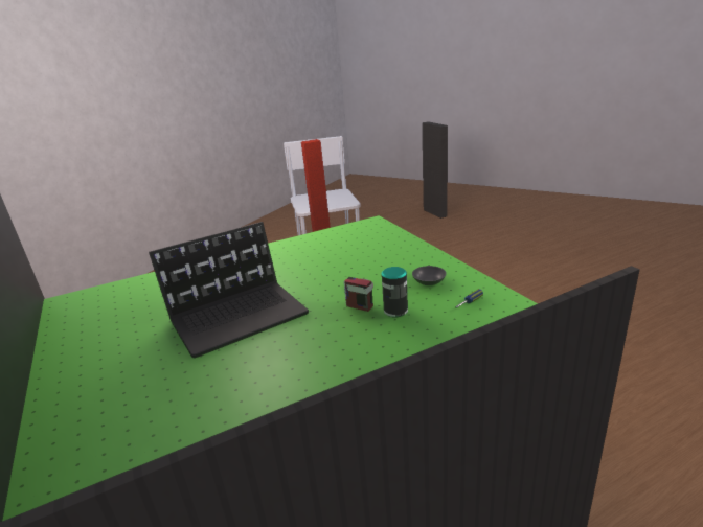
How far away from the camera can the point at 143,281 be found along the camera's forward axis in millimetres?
1574

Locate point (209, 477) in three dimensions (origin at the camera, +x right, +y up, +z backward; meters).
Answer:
(-0.189, -0.288, -0.644)

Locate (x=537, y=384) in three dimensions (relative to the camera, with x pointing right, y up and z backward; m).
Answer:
(0.376, -0.245, -0.929)

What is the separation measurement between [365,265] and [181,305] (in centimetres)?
57.1

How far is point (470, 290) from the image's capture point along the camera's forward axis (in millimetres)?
1338

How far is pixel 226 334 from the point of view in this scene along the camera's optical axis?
1.224 meters

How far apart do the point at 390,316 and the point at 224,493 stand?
667 millimetres

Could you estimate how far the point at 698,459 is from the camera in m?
1.666

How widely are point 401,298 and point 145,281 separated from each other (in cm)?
87.3

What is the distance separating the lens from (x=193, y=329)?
1.255 m

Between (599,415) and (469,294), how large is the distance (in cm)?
43.2

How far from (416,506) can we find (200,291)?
0.809 metres

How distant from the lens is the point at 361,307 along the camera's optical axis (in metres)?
1.289

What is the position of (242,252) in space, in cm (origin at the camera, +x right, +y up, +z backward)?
(-31.5, 3.0, -138.7)

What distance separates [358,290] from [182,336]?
18.37 inches

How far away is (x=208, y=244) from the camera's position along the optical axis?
1334 millimetres

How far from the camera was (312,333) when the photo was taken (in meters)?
1.213

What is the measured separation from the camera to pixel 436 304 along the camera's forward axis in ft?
4.208

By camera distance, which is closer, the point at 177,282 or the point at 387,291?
the point at 387,291
